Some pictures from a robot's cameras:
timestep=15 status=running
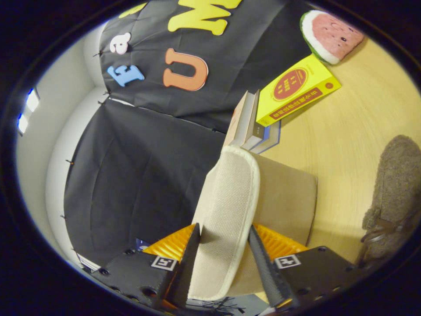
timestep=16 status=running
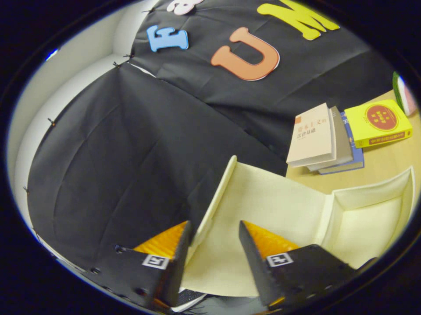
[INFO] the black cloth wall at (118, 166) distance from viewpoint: 71cm
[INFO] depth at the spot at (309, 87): 48cm
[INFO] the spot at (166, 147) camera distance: 86cm
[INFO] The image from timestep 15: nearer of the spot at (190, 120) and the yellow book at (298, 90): the yellow book at (298, 90)
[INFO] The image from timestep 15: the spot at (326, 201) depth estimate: 16cm
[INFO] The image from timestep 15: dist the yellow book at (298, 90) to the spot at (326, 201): 29cm
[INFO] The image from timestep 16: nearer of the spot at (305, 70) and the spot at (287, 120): the spot at (305, 70)
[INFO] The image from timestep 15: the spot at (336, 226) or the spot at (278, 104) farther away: the spot at (278, 104)
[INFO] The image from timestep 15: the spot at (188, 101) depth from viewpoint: 94cm
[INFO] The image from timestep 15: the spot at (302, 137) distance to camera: 27cm
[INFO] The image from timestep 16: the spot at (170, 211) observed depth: 77cm
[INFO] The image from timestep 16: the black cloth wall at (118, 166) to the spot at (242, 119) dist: 85cm
